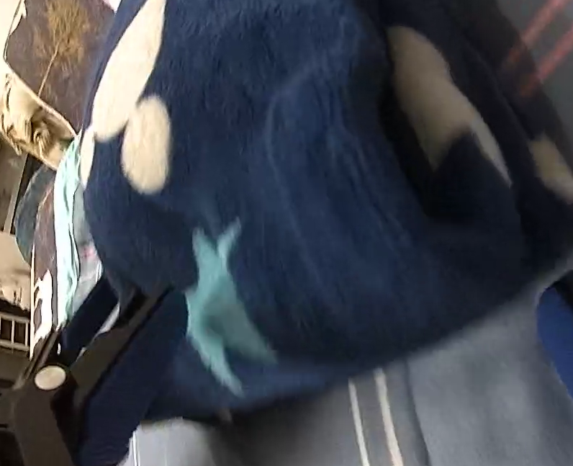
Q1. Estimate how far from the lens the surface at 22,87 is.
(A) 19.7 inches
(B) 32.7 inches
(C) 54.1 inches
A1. C

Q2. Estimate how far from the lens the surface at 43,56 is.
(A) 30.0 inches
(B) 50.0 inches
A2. B

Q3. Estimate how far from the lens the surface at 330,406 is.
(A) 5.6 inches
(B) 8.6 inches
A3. A

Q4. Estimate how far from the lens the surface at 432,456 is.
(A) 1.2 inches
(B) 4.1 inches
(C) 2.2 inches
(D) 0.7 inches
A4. B

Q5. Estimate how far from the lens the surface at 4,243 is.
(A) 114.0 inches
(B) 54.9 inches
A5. A

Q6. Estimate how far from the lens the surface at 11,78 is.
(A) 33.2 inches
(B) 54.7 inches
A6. B

